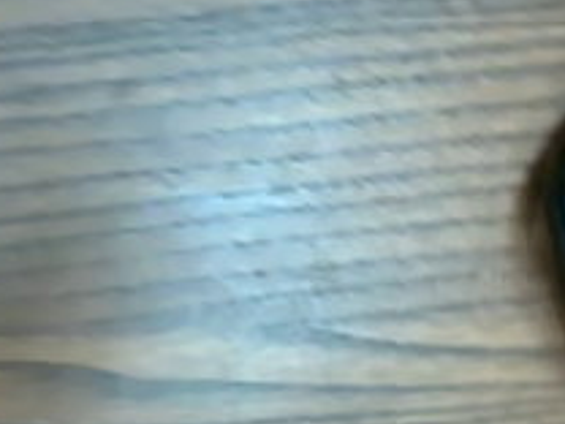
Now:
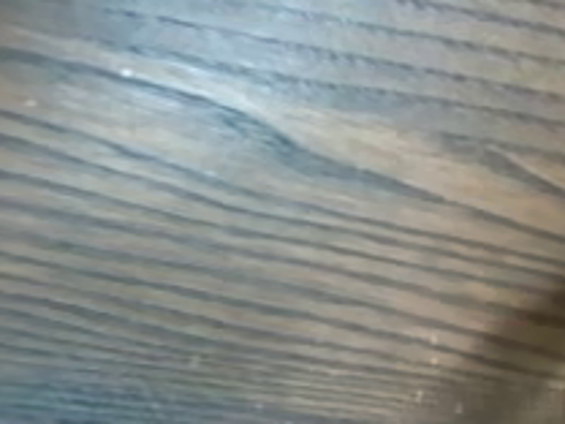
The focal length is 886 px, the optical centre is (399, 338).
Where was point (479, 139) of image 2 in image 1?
[299, 322]
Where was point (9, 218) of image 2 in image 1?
out of view
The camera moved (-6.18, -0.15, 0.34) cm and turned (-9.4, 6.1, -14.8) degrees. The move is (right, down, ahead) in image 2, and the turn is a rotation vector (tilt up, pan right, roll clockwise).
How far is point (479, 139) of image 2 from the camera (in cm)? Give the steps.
Same point in image 1: (299, 322)
Lens distortion: small
Corrected for the turn = (299, 322) rotated by (9.4, -6.1, 14.8) degrees = (227, 136)
Parallax in x = 227 − 479 = -252 px
Pixels from centre = 227 − 399 = -172 px
Depth = (focal length × move right − pixels from centre × move ahead) ÷ parallax = (886 × (-6.18) − (-172) × 0.34) ÷ (-252) = (-5475.48 − (-58.48)) ÷ (-252) = -5417 ÷ (-252) = 21.5 cm
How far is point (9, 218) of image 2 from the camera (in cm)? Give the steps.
Same point in image 1: out of view, so can't triangulate
Depth by eye ≈ 18.0 cm
